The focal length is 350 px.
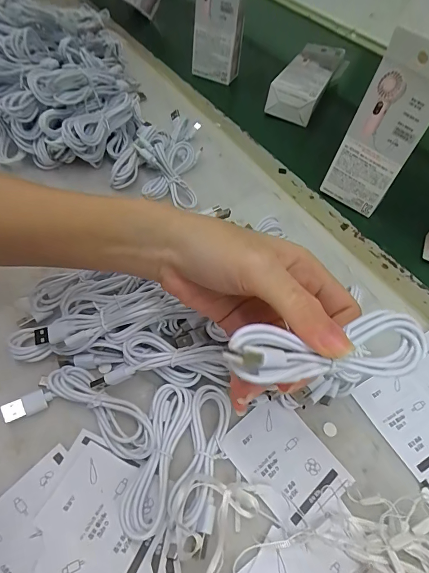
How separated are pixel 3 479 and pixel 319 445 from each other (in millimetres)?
210

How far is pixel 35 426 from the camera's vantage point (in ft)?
0.797

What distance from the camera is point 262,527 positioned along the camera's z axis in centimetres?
21.8

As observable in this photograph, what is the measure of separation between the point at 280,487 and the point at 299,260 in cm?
15.3

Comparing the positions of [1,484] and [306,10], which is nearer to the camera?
[1,484]

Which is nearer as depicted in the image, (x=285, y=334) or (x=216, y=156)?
(x=285, y=334)

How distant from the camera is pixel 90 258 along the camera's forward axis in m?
0.213

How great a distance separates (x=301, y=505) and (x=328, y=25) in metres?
1.021

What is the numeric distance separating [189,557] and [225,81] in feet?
2.048

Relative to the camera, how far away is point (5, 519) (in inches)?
8.33

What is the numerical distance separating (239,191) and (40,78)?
238 mm

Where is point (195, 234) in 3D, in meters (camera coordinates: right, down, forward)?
(-0.009, -0.025, 0.168)

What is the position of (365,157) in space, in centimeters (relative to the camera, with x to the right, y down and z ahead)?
(15.8, -13.5, 36.7)

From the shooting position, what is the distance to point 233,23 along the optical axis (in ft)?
1.658

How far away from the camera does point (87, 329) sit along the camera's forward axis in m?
0.248

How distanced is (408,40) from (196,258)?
0.905 ft

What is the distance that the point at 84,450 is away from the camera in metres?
0.236

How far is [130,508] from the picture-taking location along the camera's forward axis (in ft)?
0.692

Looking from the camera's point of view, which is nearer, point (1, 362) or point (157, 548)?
point (157, 548)

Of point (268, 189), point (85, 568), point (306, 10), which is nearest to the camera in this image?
point (85, 568)

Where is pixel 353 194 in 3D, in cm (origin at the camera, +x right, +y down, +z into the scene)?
(15.9, -10.5, 40.0)

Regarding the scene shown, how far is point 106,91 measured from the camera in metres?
0.398

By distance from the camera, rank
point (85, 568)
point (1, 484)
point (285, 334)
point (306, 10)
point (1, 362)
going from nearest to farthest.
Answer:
point (285, 334) → point (85, 568) → point (1, 484) → point (1, 362) → point (306, 10)
